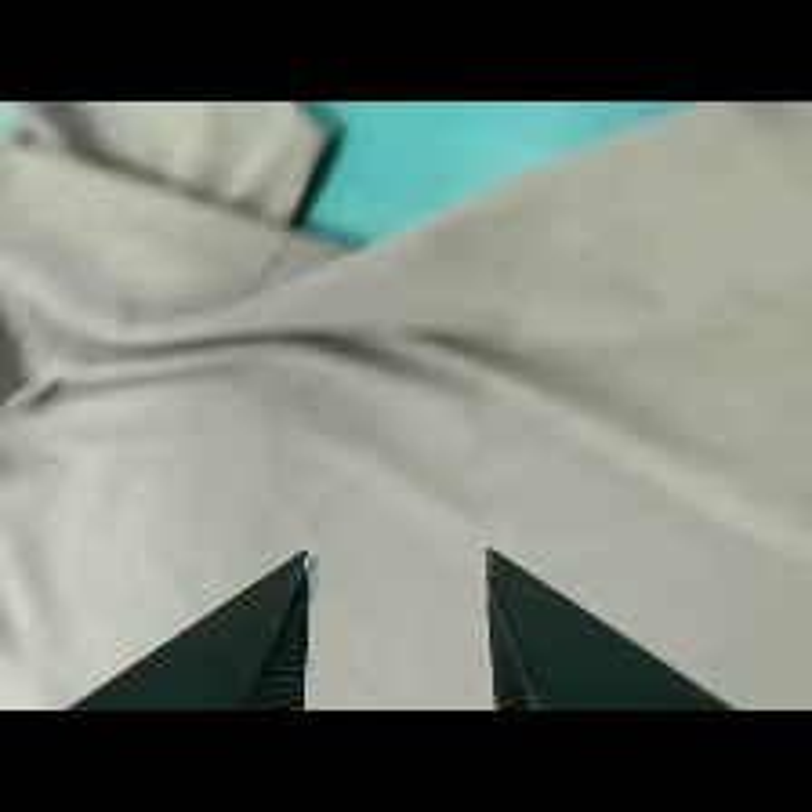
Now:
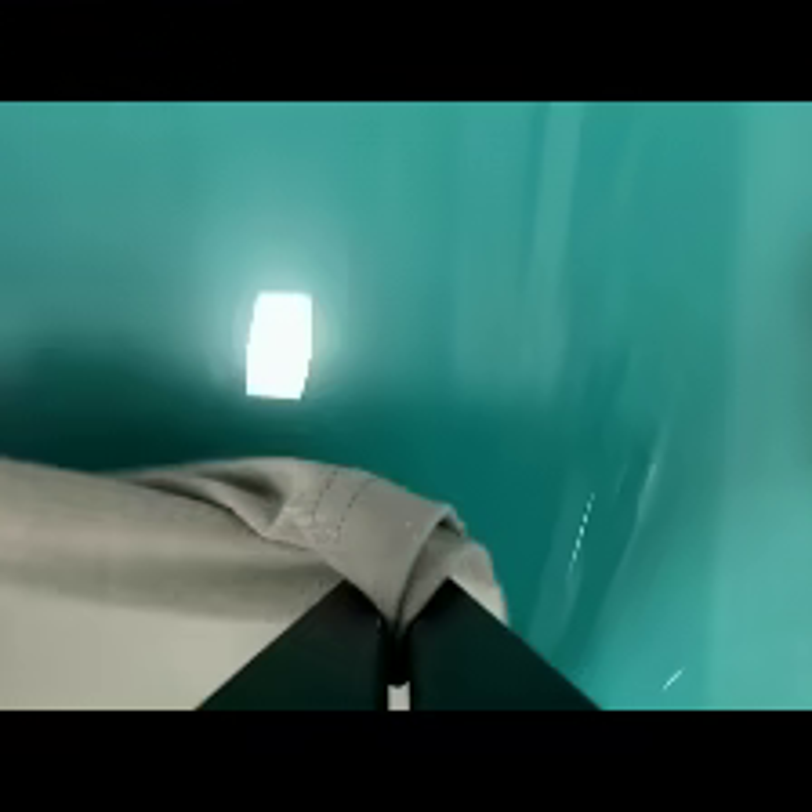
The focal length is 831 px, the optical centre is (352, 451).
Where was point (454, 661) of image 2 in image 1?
on the gripper
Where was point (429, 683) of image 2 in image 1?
on the gripper
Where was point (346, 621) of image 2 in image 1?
on the gripper
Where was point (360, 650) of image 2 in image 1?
on the gripper
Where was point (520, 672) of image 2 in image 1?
on the gripper
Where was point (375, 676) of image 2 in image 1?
on the gripper
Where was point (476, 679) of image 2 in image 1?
on the gripper
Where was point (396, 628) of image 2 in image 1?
on the gripper
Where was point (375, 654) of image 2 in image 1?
on the gripper
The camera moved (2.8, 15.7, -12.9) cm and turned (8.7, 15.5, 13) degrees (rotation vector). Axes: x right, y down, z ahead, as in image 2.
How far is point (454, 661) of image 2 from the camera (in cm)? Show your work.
In image 1: it moves with the camera, so can't triangulate
Depth by eye: about 12.0 cm
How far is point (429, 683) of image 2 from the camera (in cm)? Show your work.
In image 1: it moves with the camera, so can't triangulate
Depth by eye: about 11.9 cm
